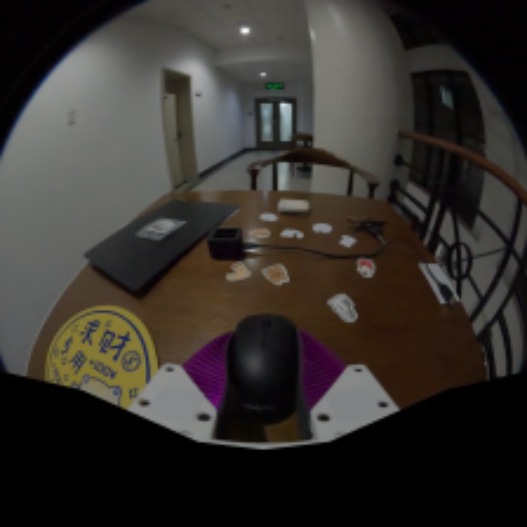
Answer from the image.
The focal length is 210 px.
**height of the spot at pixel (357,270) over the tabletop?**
Around 0.0 cm

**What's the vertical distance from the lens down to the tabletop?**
Around 18.7 cm

